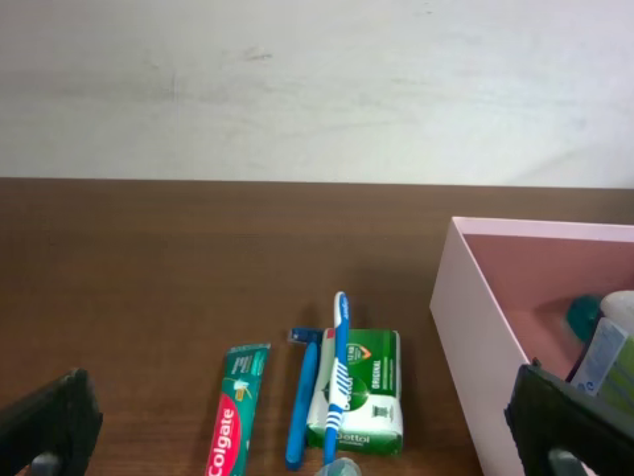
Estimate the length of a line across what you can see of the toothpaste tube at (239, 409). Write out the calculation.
Physical span: about 2.3 cm
Opposite edges: (218, 405), (254, 413)
Span in pixels = sqrt((254 - 218)^2 + (413 - 405)^2) = 37 px
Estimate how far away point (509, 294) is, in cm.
37.6
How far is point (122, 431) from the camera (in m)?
0.269
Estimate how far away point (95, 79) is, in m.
0.543
